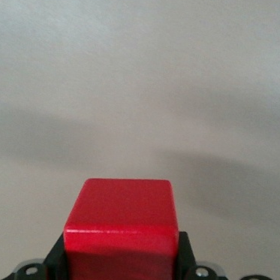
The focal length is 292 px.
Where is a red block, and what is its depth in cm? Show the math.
Position in the image: (119, 246)
Edge pixels: (64, 245), (177, 247)
Span in the image = √((177 - 64)² + (247 - 245)²) = 113 px
Physical span ≈ 4.8 cm
Distance from the camera = focal length · physical span / span in the image = 292 · 4.8 / 113 = 12.4 cm
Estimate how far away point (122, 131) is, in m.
0.30
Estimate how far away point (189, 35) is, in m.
0.27
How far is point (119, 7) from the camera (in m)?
0.27
